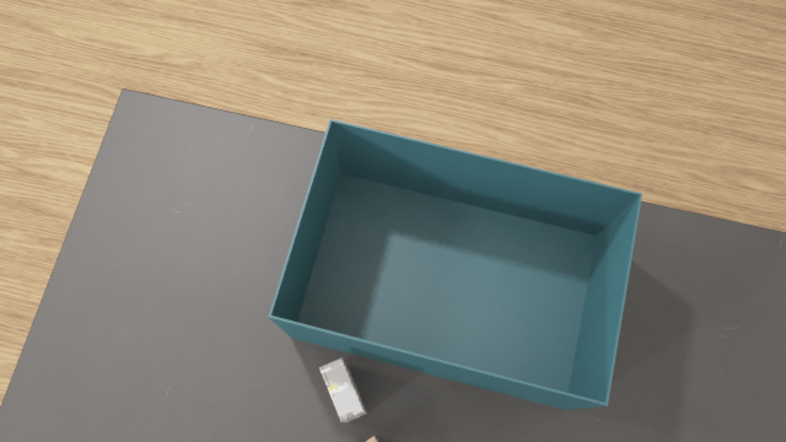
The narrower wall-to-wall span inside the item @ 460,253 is 0.151 m.
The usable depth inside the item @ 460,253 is 0.111 m.
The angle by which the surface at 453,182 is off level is 90°.
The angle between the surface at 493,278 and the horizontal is 0°.
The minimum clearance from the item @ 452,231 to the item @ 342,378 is 0.010 m.
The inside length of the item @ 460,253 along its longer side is 0.233 m.
